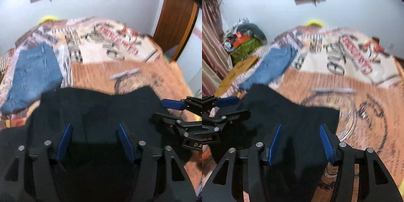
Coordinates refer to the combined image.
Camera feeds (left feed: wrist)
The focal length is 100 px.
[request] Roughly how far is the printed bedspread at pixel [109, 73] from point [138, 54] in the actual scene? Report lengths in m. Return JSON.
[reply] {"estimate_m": 0.195}
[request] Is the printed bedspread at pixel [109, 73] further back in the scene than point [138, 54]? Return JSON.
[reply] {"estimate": false}
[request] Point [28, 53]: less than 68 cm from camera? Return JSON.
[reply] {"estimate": true}
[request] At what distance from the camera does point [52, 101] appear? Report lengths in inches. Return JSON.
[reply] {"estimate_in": 6.0}
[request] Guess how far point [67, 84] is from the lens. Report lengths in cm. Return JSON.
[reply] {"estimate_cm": 21.9}
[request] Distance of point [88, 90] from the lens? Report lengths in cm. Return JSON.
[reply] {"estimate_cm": 17.3}
